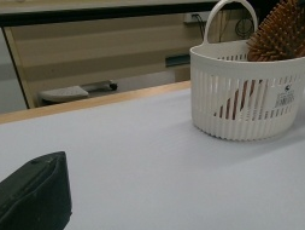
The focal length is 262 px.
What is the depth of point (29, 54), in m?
1.24
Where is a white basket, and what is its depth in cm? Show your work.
Position in the image: (252, 91)
Endpoints: (190, 56), (303, 92)
Apparent size = sqrt((303 - 190)^2 + (92 - 56)^2) = 119 px
Physical size ≈ 14.3 cm
Depth = focal length * physical size / apparent size = 262 * 14.3 / 119 = 31.5 cm
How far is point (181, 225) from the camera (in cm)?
21.9
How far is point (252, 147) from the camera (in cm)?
31.9
